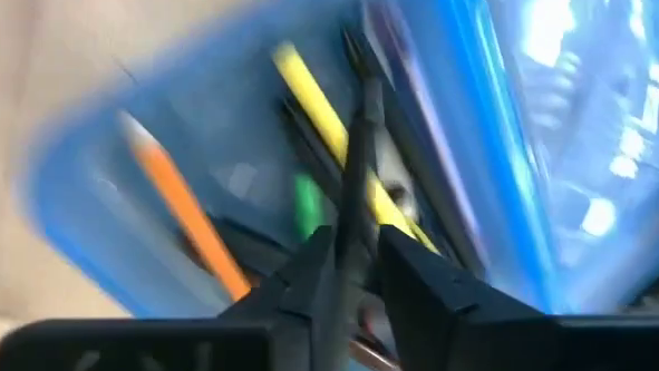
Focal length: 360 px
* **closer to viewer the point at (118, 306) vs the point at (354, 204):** The point at (354, 204).
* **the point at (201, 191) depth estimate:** 15 cm.
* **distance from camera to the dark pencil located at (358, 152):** 14 cm.
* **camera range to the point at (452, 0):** 14 cm.
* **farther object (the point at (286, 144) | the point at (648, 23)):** The point at (648, 23).
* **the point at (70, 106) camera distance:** 12 cm.
